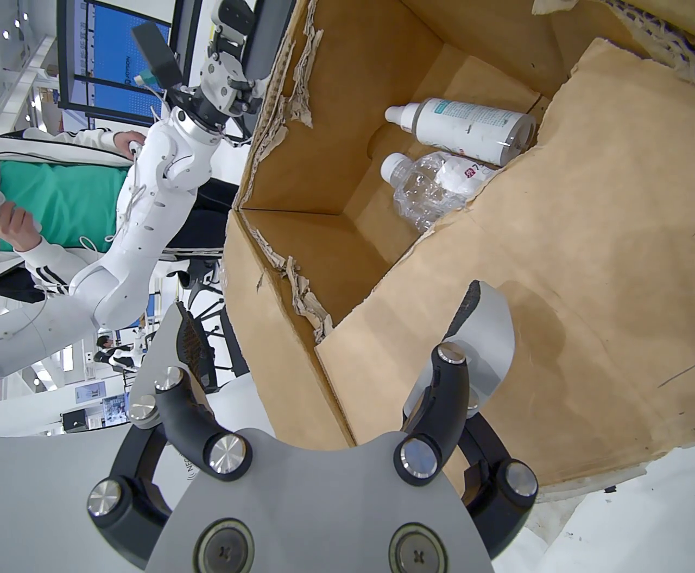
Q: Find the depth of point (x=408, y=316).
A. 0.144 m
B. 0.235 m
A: A.
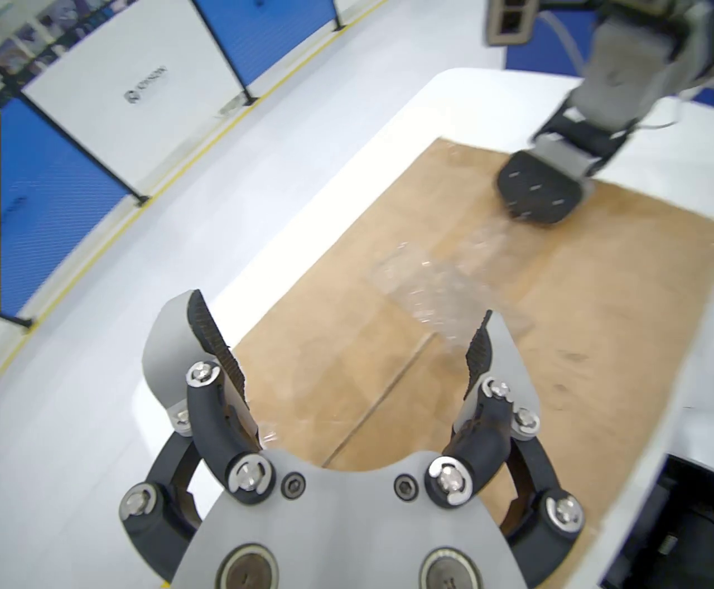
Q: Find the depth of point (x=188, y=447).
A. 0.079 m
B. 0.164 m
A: A.
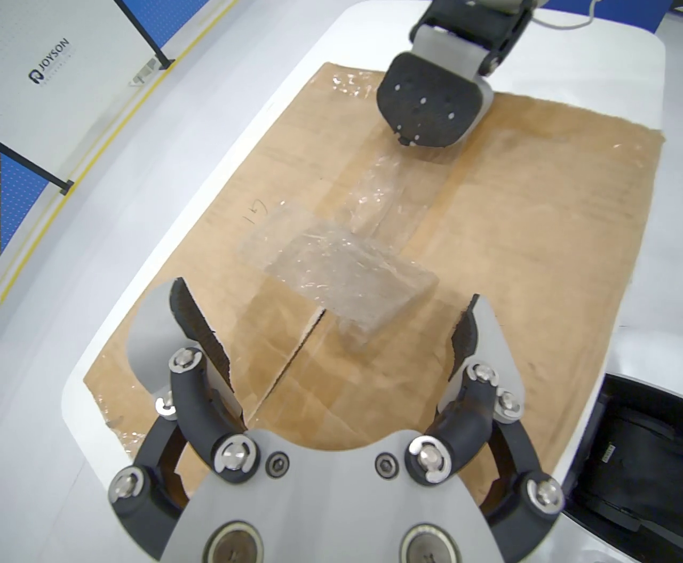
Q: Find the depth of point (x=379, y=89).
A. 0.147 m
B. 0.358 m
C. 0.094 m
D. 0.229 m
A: A.
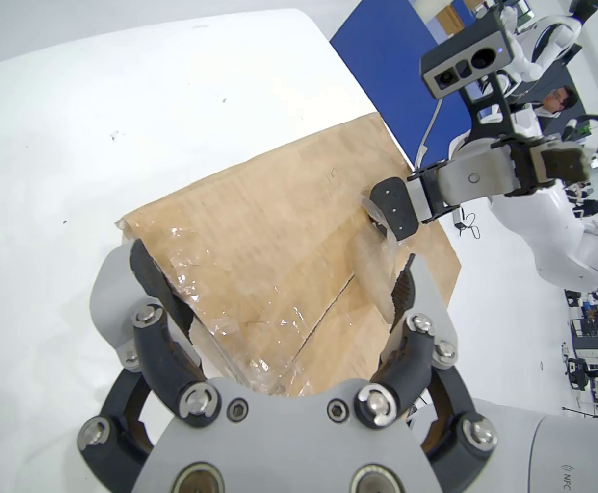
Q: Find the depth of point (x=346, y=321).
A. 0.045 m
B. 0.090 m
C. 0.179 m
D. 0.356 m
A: C.
